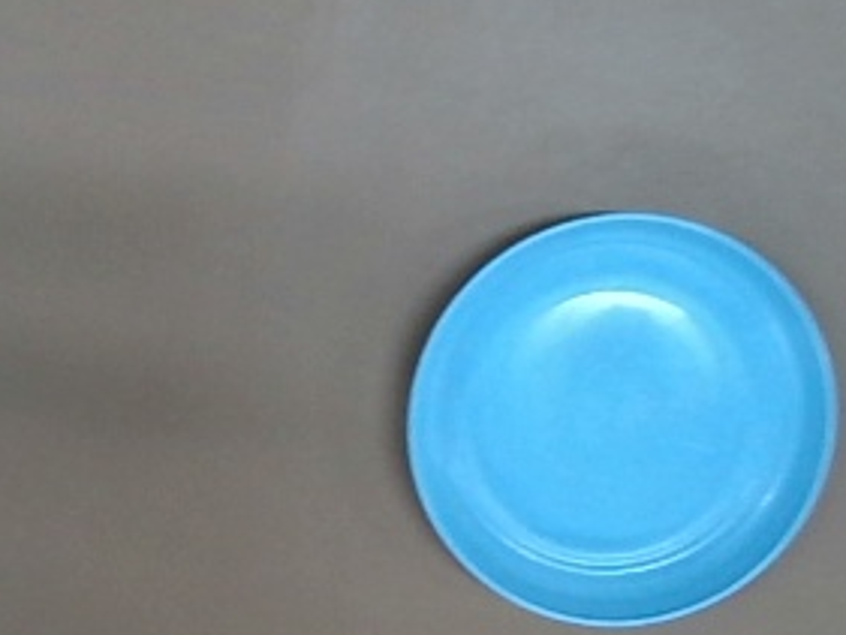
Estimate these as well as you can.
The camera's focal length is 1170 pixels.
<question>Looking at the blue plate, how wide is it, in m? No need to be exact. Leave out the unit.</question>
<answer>0.20</answer>
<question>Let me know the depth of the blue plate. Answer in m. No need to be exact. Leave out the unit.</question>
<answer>0.56</answer>
